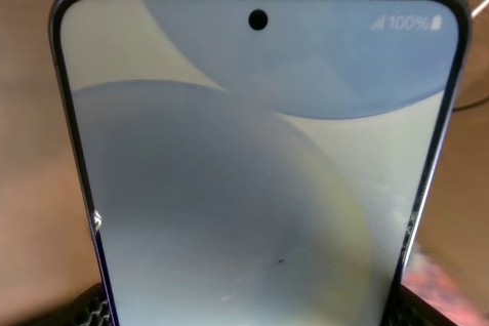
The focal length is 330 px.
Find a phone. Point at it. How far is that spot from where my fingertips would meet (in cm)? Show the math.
Where the fingertips would meet: pixel (235, 302), depth ≈ 9.5 cm
Phone: pixel (259, 108), depth ≈ 6.4 cm
Forward = object depth − fingertip depth = 6.4 − 9.5 = -3.1 cm
Right of the fingertips ≈ 0.5 cm
Down from the fingertips ≈ -4.9 cm
Straight-line distance = √(forward² + right² + down²) = √((-3.1)² + 0.5² + (-4.9)²) = 5.8 cm
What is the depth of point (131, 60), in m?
0.062
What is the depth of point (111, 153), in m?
0.070
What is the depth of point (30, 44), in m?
0.143
